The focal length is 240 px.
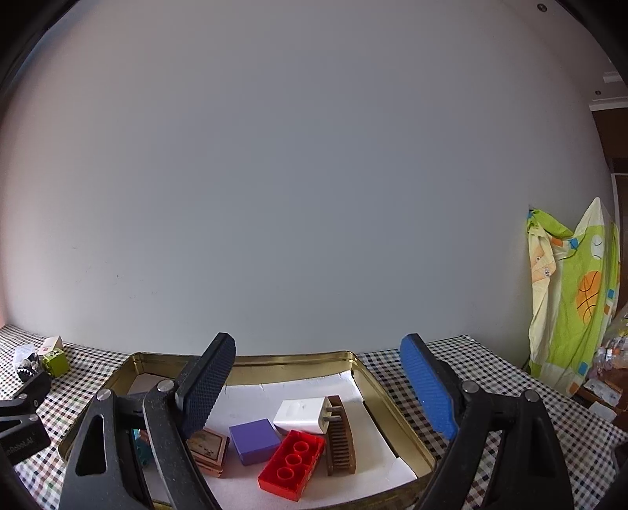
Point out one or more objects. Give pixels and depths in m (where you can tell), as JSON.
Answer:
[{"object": "gold tin tray", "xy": [290, 359], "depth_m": 0.274}, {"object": "purple cube", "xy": [253, 439], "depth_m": 0.164}, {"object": "white charger", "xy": [300, 413], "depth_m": 0.190}, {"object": "green cube", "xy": [54, 360]}, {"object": "brown comb", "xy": [340, 439], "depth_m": 0.176}, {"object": "green printed cloth", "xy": [568, 297]}]

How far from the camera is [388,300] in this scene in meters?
0.371

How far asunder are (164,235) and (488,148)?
0.626 metres

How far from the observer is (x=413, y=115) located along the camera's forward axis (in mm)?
328

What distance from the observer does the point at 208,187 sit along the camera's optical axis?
29.5cm

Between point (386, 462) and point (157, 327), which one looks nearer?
point (386, 462)

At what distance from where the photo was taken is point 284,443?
16.0 cm

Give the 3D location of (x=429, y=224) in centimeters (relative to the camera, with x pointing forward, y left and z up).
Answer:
(36.6, -18.9, 7.5)

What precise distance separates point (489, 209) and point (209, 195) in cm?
51.1

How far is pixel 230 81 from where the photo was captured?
26.6 cm

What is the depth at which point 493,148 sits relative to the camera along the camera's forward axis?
0.374 metres

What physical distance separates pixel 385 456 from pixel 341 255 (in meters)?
0.263

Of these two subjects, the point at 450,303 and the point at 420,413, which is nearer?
the point at 420,413

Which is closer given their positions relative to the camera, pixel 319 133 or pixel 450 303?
pixel 319 133

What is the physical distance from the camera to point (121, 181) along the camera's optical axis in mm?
263

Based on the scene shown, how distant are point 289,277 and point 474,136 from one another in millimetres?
460

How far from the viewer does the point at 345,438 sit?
0.177 meters

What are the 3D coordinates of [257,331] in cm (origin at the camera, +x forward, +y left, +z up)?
(33.9, 8.5, -9.0)
